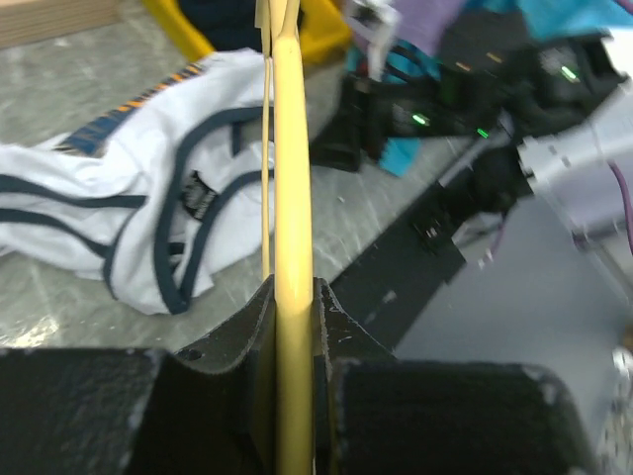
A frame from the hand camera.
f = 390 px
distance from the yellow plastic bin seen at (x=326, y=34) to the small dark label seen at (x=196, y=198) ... 37.8 centimetres
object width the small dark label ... 3.3 centimetres
